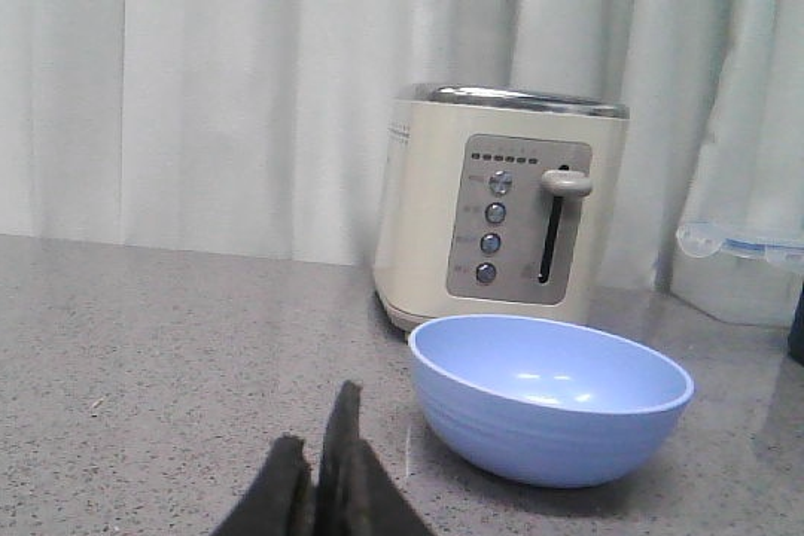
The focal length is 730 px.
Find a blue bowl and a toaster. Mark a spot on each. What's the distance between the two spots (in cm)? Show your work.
Blue bowl: pixel (508, 401), depth ≈ 30.6 cm
Toaster: pixel (501, 177), depth ≈ 48.1 cm
Offset across the image ≈ 13.4 cm
Depth offset = 48.1 - 30.6 = 17.5 cm
Straight-line distance = √(offset across the image² + depth offset²) = √(13.4² + 17.5²) = 22.0 cm
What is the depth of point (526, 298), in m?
0.506
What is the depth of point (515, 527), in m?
0.315
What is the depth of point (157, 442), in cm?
36.0
